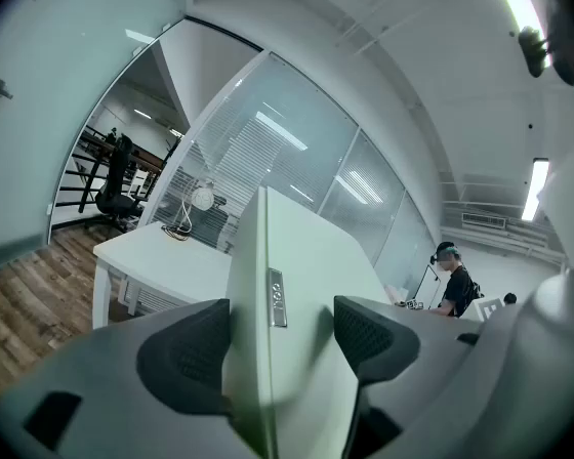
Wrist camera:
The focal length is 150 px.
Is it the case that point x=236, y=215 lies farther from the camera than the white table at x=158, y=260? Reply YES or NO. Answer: YES
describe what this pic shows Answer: A wide-angle view of an office-like room with a white panel-like object between two dark gripper pads, a white table and glass partitions behind, and a person wearing headgear on the right.
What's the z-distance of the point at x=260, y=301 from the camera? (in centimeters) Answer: 7.5
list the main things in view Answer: gripper fingers, white panel-like object, white table, office chair, glass partitions, person, ceiling lights
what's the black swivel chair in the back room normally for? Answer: It's for sitting on, usually while working at a desk.
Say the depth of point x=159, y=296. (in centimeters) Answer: 35.2
